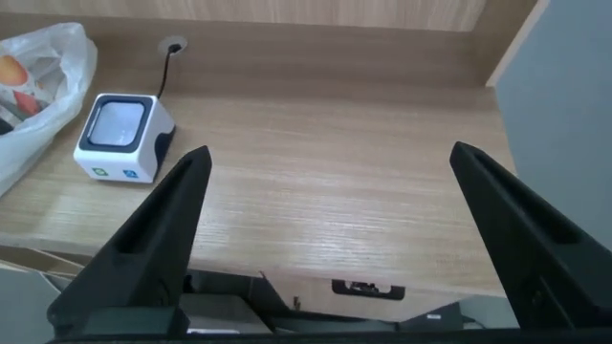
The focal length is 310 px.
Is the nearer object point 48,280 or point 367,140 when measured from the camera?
point 367,140

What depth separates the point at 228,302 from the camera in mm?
1009

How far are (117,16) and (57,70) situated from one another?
0.176m

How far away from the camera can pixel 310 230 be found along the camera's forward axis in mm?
405

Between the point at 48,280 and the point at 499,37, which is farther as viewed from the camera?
the point at 48,280

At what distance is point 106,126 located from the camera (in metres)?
0.426

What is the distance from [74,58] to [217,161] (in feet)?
0.975

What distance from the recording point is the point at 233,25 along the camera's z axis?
24.71 inches

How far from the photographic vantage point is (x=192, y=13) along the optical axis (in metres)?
0.627

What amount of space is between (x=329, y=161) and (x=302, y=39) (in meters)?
0.279

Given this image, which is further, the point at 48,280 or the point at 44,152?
the point at 48,280

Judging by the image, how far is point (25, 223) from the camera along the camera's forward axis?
42.1 centimetres

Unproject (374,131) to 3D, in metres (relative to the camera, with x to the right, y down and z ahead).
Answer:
(0.107, -0.061, 0.484)

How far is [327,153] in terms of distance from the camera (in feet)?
1.524

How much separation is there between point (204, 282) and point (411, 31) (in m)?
0.956

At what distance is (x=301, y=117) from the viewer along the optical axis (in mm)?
501

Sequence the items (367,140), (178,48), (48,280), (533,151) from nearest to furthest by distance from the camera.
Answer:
(367,140), (178,48), (48,280), (533,151)

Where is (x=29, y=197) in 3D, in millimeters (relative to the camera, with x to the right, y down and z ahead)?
(-392, 38, 441)

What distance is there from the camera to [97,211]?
0.426 m

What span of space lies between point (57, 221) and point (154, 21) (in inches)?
17.31

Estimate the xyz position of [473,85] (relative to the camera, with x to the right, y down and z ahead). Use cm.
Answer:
(28.6, -14.5, 52.9)

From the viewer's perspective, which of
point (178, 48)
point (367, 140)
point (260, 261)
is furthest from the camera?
point (178, 48)
